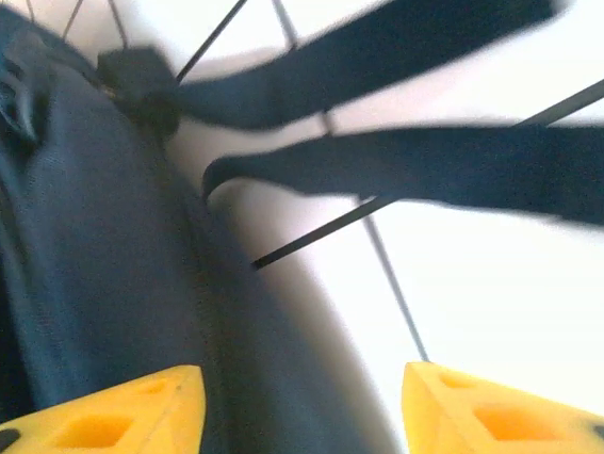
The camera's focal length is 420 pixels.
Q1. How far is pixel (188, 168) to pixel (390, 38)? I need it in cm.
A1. Approximately 12 centimetres

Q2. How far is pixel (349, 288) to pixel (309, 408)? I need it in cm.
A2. Approximately 5 centimetres

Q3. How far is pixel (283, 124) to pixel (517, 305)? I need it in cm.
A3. Approximately 10 centimetres

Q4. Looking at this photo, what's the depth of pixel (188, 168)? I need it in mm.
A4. Approximately 210 millimetres

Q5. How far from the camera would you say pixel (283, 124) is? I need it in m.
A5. Approximately 0.17 metres

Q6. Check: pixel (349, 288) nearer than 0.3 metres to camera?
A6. Yes

